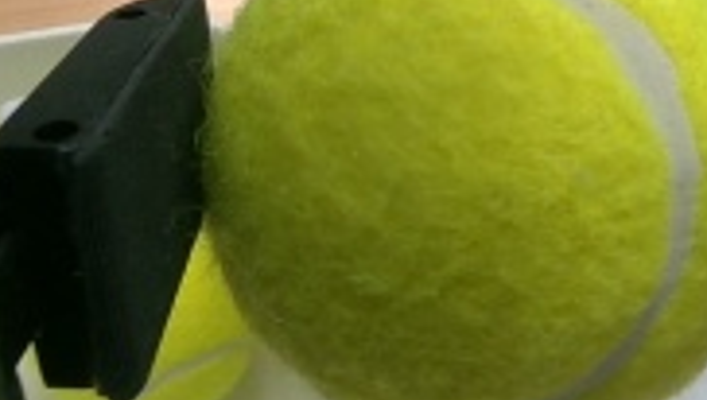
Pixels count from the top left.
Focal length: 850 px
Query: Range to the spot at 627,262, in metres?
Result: 0.083
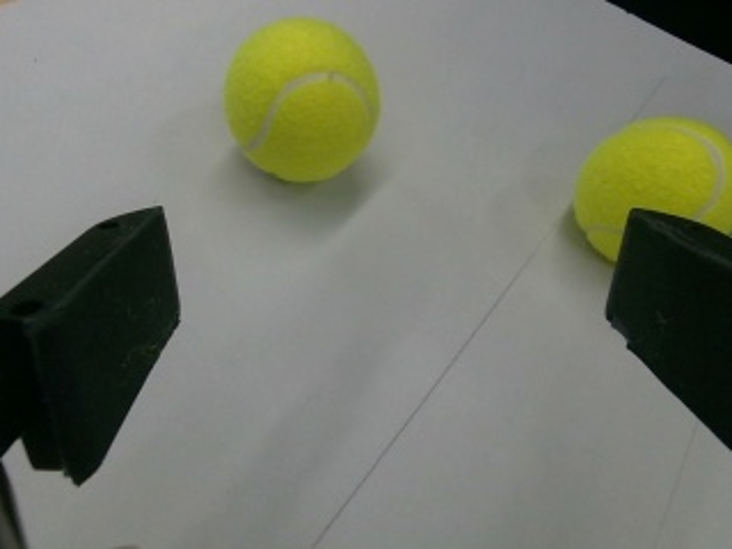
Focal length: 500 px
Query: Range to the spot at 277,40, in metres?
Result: 0.185
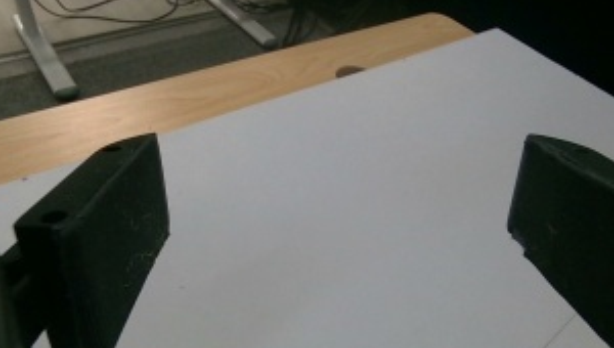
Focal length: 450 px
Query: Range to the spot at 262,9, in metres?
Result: 2.148
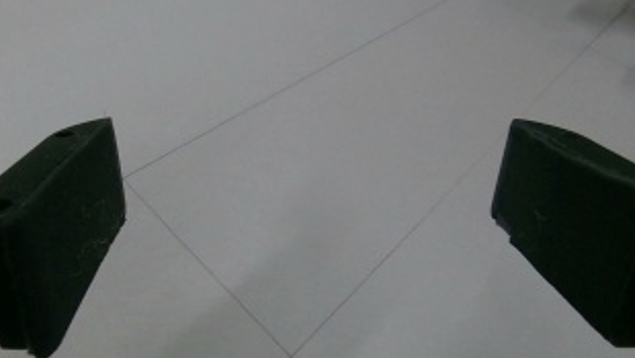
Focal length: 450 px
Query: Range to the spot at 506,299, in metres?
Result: 0.175
